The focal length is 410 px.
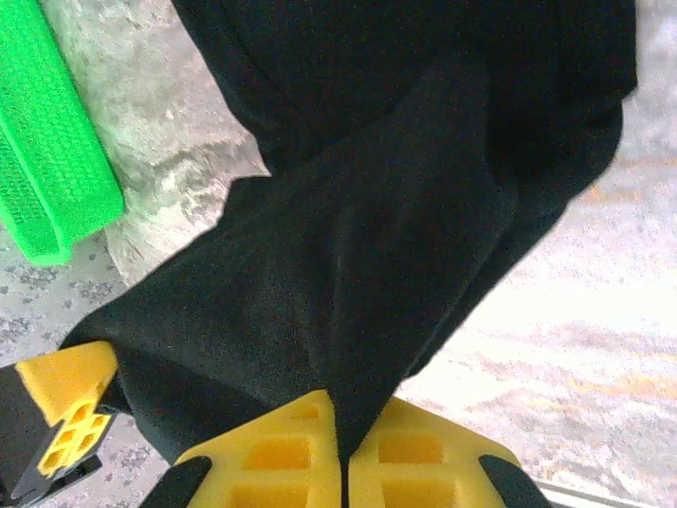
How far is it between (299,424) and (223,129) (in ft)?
1.083

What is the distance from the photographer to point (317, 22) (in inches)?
9.52

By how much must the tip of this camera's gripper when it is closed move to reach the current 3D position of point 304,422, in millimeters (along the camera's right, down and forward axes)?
(-8, -5, -18)

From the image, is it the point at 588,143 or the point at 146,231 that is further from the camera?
the point at 146,231

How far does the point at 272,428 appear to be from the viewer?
73 mm

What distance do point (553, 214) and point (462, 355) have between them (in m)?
0.128

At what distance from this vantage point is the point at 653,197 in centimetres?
18.2

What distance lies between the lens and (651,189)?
182mm

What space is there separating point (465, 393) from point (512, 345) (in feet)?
0.201

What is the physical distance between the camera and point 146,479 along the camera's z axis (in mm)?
707

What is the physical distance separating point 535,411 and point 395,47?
23.8 cm

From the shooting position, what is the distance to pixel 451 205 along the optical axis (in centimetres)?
16.9

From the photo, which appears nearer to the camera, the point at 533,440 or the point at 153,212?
the point at 533,440

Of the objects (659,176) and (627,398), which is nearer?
(659,176)

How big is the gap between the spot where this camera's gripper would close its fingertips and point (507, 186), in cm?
12.5

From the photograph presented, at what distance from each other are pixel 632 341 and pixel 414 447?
0.646 feet

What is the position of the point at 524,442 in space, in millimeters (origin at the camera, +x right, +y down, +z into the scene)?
(127, 130, 282)

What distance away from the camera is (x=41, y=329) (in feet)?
2.081

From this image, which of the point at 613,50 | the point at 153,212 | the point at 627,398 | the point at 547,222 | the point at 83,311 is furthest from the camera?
the point at 83,311

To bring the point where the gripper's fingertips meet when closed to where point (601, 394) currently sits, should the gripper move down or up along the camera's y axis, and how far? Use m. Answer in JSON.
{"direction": "down", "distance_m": 0.044}

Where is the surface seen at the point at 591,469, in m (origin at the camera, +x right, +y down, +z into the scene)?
(0.158, 0.135, 0.256)

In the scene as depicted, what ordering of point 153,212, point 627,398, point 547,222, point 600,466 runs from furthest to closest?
point 153,212, point 600,466, point 627,398, point 547,222

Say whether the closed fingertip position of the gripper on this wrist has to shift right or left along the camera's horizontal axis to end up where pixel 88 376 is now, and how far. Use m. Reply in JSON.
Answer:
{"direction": "left", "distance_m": 0.122}

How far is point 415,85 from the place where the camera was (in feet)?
0.733

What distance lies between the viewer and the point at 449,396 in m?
0.310

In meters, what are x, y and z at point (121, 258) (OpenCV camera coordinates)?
(-0.345, 0.007, 0.648)

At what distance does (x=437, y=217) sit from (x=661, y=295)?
0.400ft
